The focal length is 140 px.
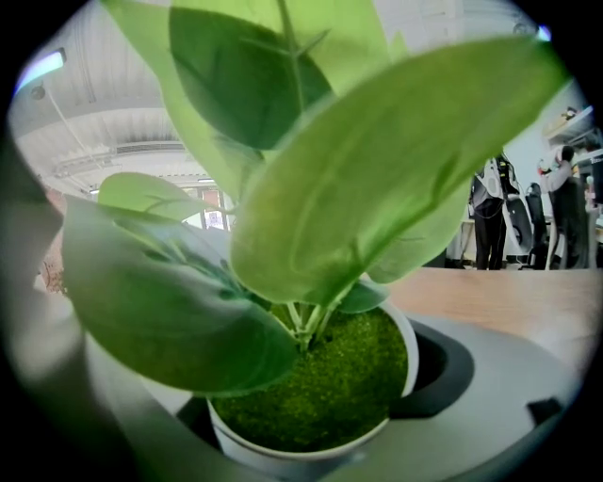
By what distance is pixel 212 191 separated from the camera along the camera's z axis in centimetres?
460.5
